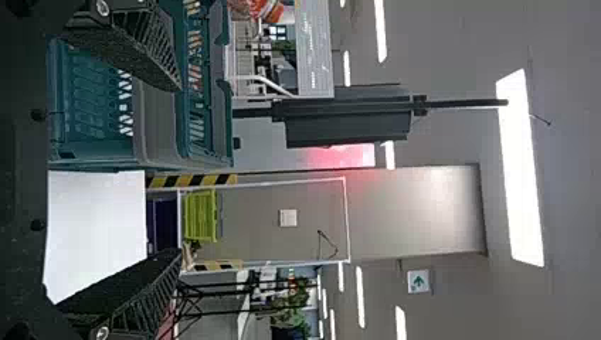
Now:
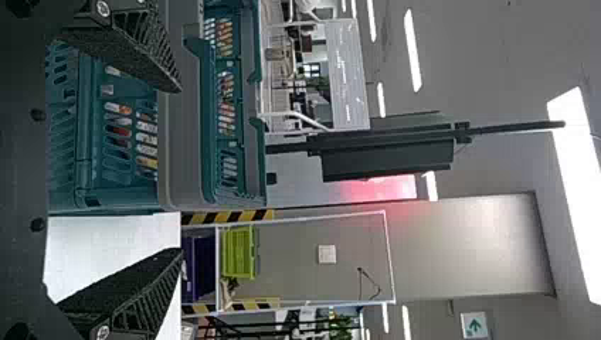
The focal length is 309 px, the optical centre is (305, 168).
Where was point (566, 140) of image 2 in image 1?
[508, 118]
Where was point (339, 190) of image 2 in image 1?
[301, 156]
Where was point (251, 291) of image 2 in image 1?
[213, 253]
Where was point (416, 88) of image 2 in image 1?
[380, 59]
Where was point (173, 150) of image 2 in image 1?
[148, 106]
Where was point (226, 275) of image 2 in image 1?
[188, 238]
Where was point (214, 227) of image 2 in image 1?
[176, 190]
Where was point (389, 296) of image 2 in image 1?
[344, 256]
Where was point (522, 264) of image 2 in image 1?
[462, 227]
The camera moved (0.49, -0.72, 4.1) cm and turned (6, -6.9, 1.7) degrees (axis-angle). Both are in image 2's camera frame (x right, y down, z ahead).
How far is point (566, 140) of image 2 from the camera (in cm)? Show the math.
Match in image 1: (508, 118)
Lens distortion: small
With the camera's turn undone = (508, 118) rotated by (-6, 6.9, -1.7) degrees = (562, 141)
Parallax in x = 562 - 566 = -4 px, too small to triangulate
Estimated depth ≈ 184.3 cm
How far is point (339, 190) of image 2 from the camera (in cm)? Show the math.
Match in image 1: (301, 156)
Lens distortion: small
With the camera's turn undone = (301, 156) rotated by (-6, 6.9, -1.7) degrees = (339, 188)
Parallax in y = 188 - 190 = -2 px, too small to triangulate
Estimated depth ≈ 233.8 cm
